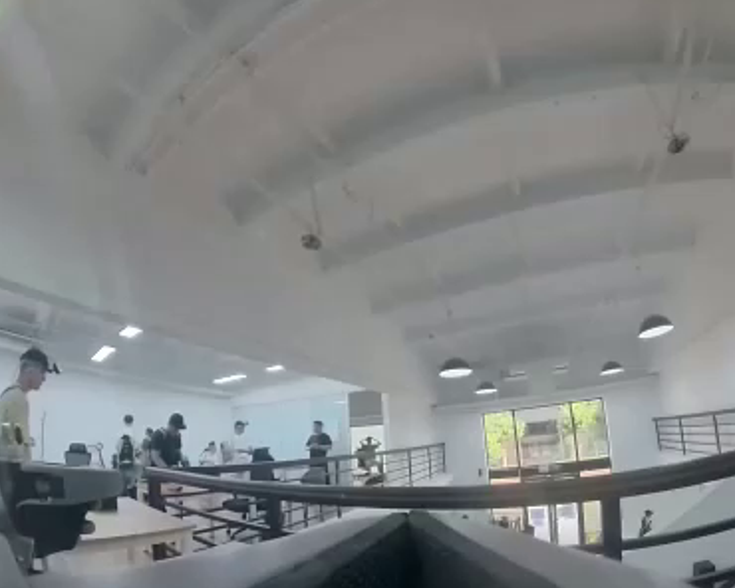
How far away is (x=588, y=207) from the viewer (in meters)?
3.219

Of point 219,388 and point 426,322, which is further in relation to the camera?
point 219,388

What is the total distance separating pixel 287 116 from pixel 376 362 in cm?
406.8

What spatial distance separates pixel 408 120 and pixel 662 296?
17.868 ft

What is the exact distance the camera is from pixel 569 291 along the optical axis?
453.7 centimetres

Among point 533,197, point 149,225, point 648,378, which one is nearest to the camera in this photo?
point 149,225

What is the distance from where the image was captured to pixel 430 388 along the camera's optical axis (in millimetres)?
7006

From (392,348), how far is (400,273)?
6.004 feet

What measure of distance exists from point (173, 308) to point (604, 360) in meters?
7.636

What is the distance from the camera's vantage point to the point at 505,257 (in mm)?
4246

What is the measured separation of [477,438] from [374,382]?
133.92 inches

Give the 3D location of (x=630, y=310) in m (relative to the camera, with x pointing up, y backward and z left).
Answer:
(-0.069, -4.605, -5.069)

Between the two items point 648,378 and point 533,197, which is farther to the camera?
point 648,378

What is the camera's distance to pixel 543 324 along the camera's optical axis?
542.4cm

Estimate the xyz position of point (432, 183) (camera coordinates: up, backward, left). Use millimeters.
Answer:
(1227, -3278, -678)

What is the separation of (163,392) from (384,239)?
5.916m

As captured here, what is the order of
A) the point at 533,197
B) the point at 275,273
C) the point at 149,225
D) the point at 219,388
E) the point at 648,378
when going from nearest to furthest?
the point at 149,225, the point at 533,197, the point at 275,273, the point at 648,378, the point at 219,388

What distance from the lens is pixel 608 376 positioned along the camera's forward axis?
5260 mm

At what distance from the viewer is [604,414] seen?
508.2 cm

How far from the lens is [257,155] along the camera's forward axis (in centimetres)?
280.4

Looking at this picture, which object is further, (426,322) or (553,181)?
(426,322)

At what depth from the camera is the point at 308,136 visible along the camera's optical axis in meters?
2.678

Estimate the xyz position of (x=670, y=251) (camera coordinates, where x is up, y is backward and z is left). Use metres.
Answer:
(0.936, -3.319, -4.478)
